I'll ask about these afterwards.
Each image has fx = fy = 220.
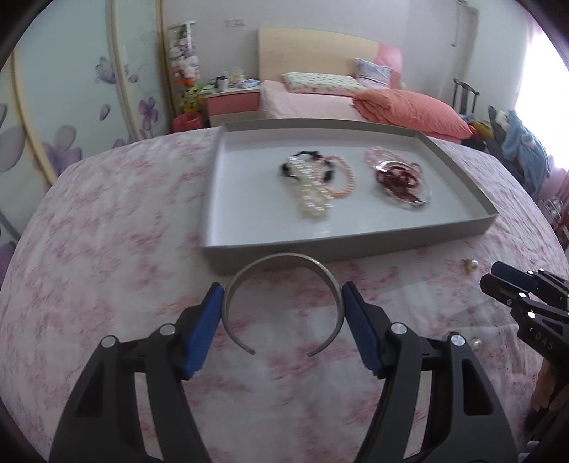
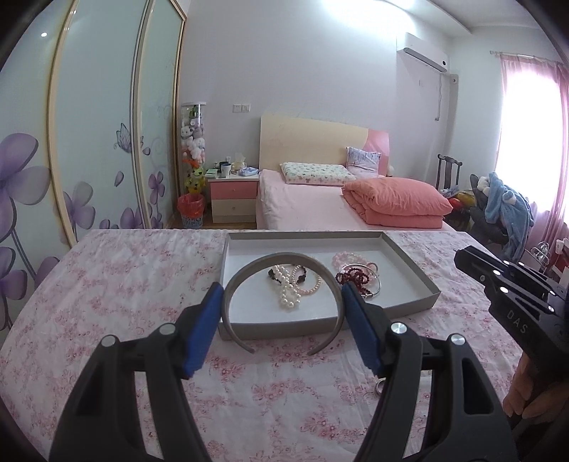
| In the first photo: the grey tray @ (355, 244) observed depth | 147 millimetres |
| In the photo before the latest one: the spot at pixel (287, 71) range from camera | 1589 millimetres |
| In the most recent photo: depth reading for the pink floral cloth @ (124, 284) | 277 millimetres |
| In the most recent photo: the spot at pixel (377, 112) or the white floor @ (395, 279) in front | The white floor @ (395, 279) |
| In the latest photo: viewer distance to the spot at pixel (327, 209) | 1400 millimetres |
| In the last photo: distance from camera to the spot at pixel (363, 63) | 1762 millimetres |
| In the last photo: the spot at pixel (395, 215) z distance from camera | 1201 millimetres |
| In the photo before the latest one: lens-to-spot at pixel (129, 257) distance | 159 millimetres |
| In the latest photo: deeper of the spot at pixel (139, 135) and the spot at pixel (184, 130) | The spot at pixel (184, 130) |
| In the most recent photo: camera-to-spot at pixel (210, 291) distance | 104 millimetres |
